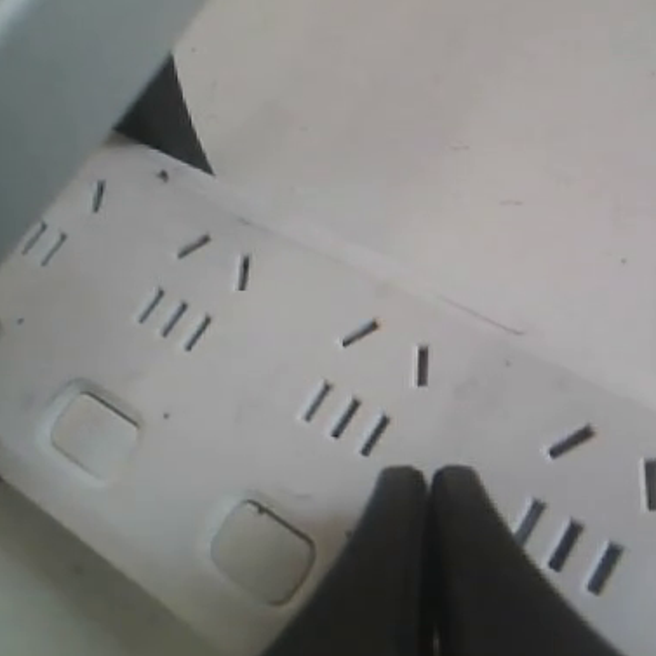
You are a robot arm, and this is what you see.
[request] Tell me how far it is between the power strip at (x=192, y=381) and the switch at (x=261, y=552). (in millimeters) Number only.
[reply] 30
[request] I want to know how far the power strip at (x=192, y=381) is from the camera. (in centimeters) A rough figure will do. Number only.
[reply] 14
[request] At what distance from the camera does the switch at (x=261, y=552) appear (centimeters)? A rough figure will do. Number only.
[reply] 13
